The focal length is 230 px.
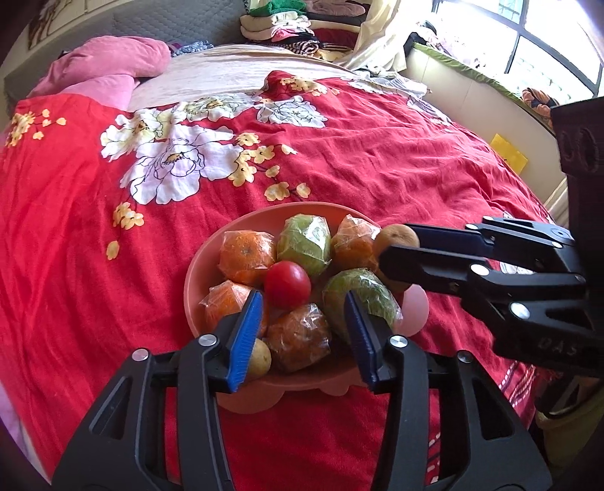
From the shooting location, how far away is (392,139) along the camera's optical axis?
275 millimetres

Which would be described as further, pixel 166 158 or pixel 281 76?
pixel 281 76

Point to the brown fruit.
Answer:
[396,234]

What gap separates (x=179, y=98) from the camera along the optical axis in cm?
40.3

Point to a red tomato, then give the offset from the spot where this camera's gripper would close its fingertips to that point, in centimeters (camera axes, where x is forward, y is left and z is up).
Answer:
[286, 283], offset (0.3, 0.9, 1.0)

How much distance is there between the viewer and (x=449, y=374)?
0.193 feet

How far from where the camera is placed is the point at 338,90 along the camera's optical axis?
38.2cm

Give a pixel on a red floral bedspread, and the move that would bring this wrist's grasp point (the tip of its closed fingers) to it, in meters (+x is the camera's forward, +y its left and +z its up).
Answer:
[377, 159], offset (0.124, -0.091, 0.133)

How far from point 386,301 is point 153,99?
63.2 cm

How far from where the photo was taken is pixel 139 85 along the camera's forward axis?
53.7 cm

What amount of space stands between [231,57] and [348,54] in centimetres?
97.0

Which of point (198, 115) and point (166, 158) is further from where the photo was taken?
point (198, 115)

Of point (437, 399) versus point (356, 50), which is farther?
point (356, 50)

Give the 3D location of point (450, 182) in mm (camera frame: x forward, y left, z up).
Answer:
(253, -196, 78)

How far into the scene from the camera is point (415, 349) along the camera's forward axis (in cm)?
6.9

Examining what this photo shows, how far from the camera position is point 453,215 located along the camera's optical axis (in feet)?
0.719

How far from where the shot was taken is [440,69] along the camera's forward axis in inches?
44.47

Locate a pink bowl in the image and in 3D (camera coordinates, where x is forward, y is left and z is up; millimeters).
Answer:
(192, 279), at (141, 72, -25)

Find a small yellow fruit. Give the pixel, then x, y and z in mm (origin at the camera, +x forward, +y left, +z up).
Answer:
[261,358], at (108, 21, -60)

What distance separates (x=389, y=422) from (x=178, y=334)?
13.1 cm

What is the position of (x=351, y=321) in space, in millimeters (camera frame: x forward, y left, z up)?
(99, -23, -36)

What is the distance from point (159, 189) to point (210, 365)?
0.629 ft
